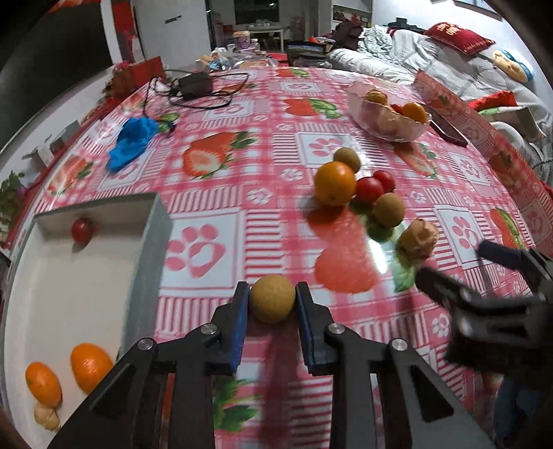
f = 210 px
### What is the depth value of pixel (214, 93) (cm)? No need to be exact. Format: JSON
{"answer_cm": 34}

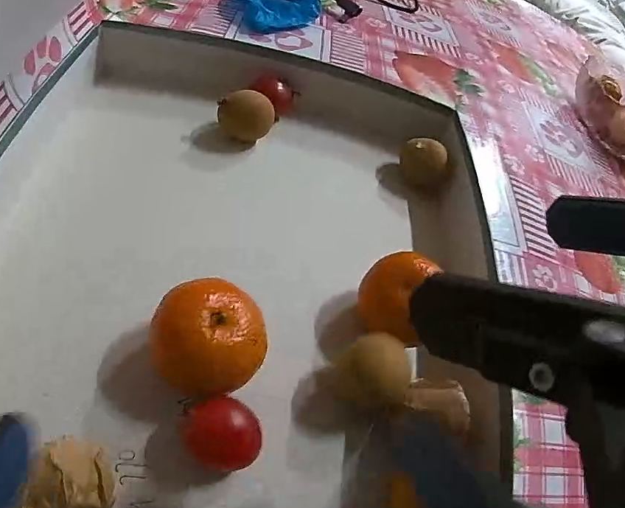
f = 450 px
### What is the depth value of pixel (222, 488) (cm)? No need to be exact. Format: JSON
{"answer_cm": 13}

